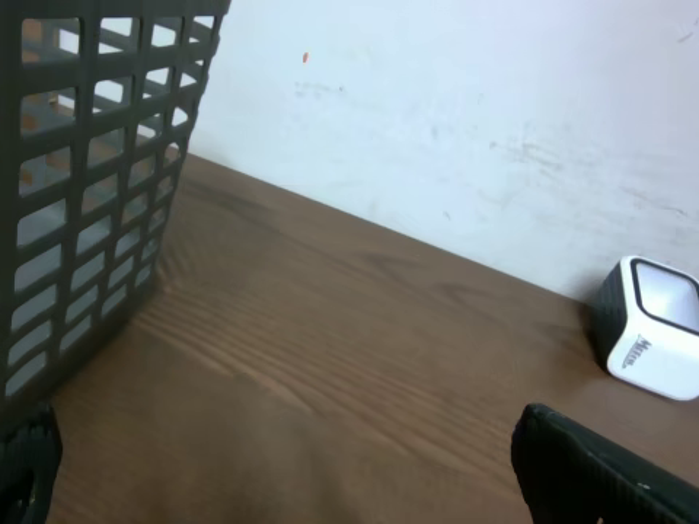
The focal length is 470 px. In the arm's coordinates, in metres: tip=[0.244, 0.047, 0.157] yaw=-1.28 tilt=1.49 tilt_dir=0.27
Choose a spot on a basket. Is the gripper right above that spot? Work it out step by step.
Basket: at (6, 109)
Where the gripper would land: below the image
Error right in the image ≈ -0.092 m
Error up in the image ≈ 0.081 m
Image right, in the arm's axes = (cos(yaw), sin(yaw)) = (cos(-1.28), sin(-1.28)) = (0.287, -0.958)
Image up, in the arm's axes = (-sin(yaw), cos(yaw)) = (0.958, 0.287)
Move = error right × image right + error up × image up = -0.092 × (0.287, -0.958) + 0.081 × (0.958, 0.287) = (0.051, 0.111) m
New position = tip + move = (0.244, 0.047) + (0.051, 0.111) = (0.295, 0.158) m
Distance to move = √(0.051² + 0.111²) = 0.122 m
Lined up (within 0.02 m)? 0.122 ≥ 0.02, so no
